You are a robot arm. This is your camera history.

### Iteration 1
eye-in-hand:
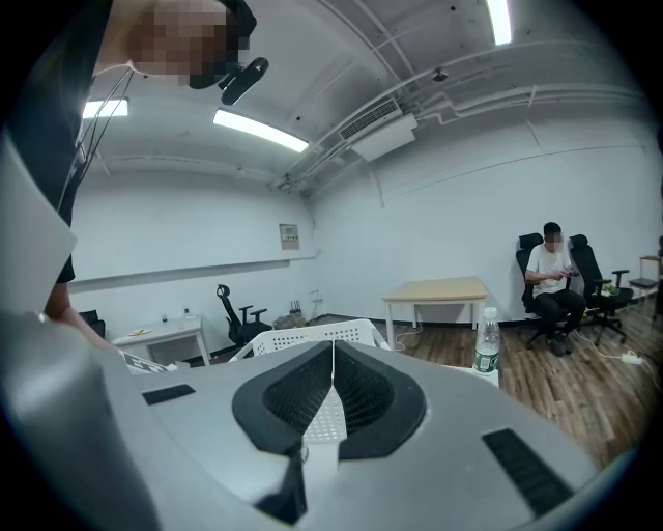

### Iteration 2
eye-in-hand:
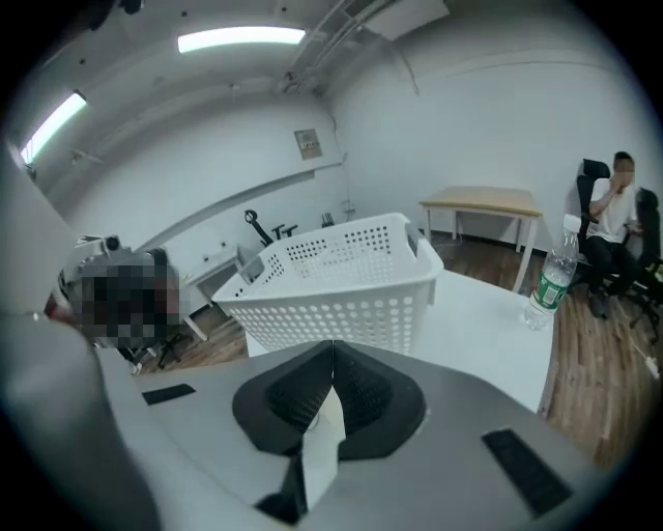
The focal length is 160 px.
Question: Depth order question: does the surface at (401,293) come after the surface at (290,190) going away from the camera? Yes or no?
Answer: No

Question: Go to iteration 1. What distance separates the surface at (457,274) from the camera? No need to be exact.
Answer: 6 feet

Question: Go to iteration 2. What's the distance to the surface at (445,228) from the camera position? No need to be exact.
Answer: 7 feet

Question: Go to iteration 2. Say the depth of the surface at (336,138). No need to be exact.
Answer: 9 feet

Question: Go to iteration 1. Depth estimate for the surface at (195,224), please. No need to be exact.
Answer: 7 feet

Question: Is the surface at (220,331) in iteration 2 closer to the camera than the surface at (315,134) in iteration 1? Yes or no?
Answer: Yes

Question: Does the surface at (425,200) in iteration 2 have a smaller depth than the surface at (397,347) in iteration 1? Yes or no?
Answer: Yes

